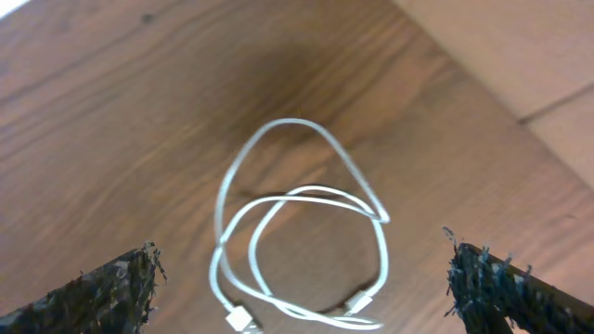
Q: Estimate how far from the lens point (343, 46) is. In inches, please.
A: Approx. 10.9 in
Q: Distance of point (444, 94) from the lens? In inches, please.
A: Approx. 10.4 in
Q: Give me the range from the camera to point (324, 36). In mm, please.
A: Approx. 281 mm
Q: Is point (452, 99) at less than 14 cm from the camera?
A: No
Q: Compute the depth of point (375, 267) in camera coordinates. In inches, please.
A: Approx. 9.2 in
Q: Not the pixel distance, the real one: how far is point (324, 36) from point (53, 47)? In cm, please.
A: Approx. 26.7 cm
